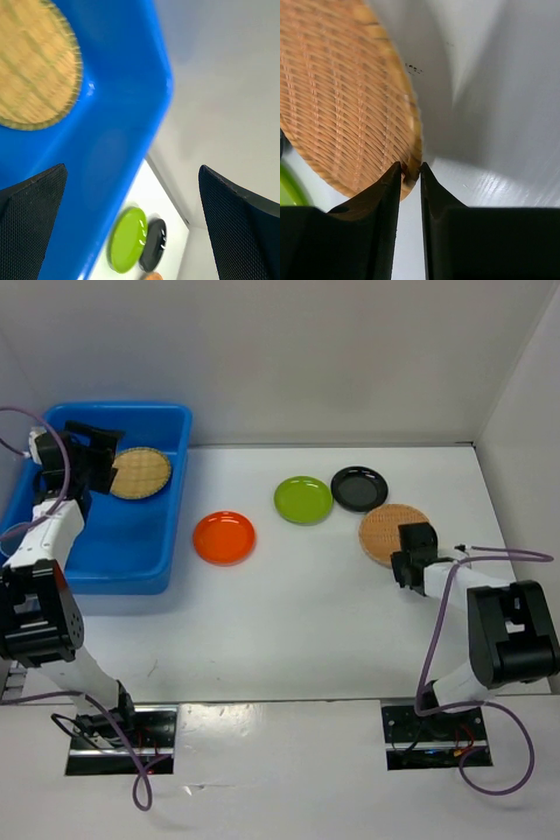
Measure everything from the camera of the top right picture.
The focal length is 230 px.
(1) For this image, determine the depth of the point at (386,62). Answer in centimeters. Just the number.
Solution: 13
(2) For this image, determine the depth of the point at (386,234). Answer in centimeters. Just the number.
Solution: 8
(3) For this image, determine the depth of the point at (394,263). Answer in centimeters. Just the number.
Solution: 24
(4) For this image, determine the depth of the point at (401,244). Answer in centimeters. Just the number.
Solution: 22
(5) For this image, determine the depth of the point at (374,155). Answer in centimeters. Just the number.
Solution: 17
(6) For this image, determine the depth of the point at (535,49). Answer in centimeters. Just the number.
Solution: 10
